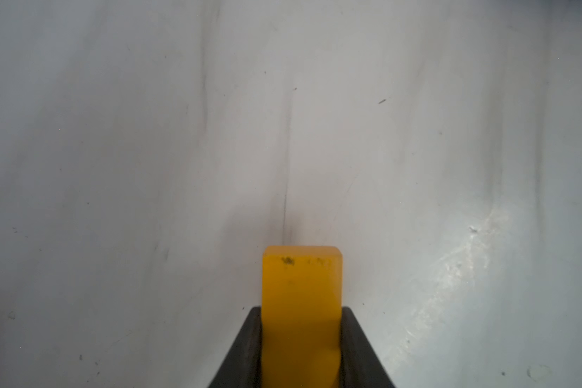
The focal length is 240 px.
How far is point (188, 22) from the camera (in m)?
0.135
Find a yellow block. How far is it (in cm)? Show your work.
Location: (300, 270)
Opposite edges: (262, 324), (340, 326)
Apparent span = sqrt((340 - 262)^2 + (326 - 324)^2) = 78 px
Physical span ≈ 2.6 cm
Distance = focal length * physical span / apparent span = 240 * 2.6 / 78 = 8.0 cm
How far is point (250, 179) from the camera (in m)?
0.129
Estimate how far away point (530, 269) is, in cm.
11.5
